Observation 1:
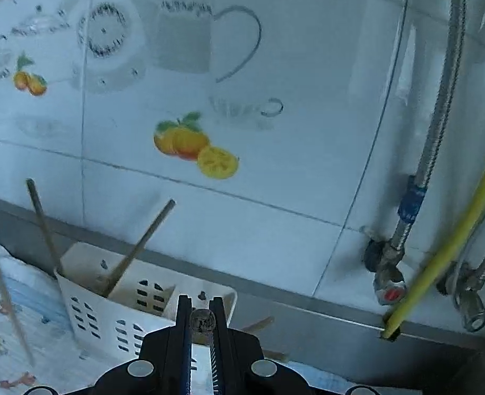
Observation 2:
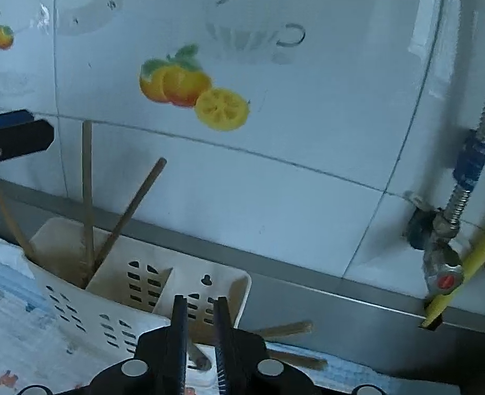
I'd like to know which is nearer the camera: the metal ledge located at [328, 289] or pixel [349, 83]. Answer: pixel [349, 83]
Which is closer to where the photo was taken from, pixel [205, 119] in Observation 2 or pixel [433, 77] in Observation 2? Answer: pixel [433, 77] in Observation 2
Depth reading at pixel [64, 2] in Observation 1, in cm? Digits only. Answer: 29.3
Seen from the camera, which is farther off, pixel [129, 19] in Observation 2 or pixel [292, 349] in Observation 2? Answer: pixel [292, 349] in Observation 2
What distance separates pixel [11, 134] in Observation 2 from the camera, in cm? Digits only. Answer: 13.0
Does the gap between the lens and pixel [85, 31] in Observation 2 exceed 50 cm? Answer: No.
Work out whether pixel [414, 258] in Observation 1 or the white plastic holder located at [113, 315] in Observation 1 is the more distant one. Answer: pixel [414, 258] in Observation 1
